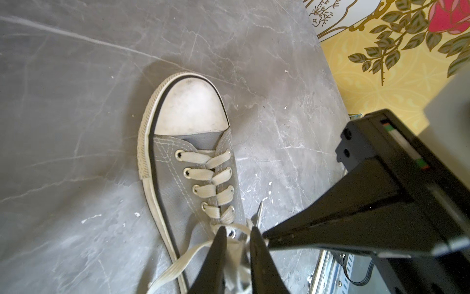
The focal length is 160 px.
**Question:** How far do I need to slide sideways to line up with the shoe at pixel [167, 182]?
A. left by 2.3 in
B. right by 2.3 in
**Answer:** A.

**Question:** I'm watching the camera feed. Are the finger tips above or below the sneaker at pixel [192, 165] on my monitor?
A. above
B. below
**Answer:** B.

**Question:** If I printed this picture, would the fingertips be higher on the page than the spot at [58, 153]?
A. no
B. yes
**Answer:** A.

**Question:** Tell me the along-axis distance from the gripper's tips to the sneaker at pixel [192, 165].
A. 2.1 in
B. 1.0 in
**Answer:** A.

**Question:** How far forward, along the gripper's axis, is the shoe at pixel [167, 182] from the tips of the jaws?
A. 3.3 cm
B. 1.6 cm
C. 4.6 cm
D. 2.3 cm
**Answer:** C.

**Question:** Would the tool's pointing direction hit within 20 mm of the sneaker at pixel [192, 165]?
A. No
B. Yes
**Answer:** A.

